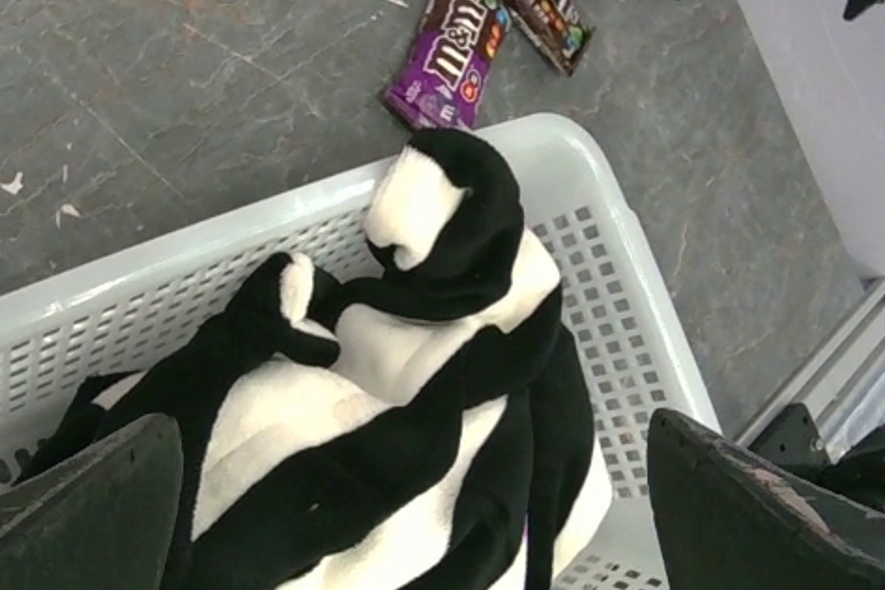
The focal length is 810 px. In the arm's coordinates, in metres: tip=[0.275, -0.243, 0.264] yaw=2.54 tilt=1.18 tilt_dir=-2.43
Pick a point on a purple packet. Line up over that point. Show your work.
Purple packet: at (433, 98)
Going straight down, the gripper lands at: (119, 482)
Error right in the picture ≈ 0.153 m
Error up in the picture ≈ 0.218 m
Picture right, in the arm's axes = (cos(yaw), sin(yaw)) = (cos(2.54), sin(2.54)) = (-0.824, 0.566)
Picture up, in the arm's axes = (-sin(yaw), cos(yaw)) = (-0.566, -0.824)
Move = error right · picture right + error up · picture up = 0.153 · (-0.824, 0.566) + 0.218 · (-0.566, -0.824) = (-0.249, -0.093) m
New position = tip + move = (0.275, -0.243) + (-0.249, -0.093) = (0.026, -0.336) m
Length of the move = √((-0.249)² + (-0.093)²) = 0.266 m
Lined up already (within 0.02 m)? 0.266 ≥ 0.02, so no
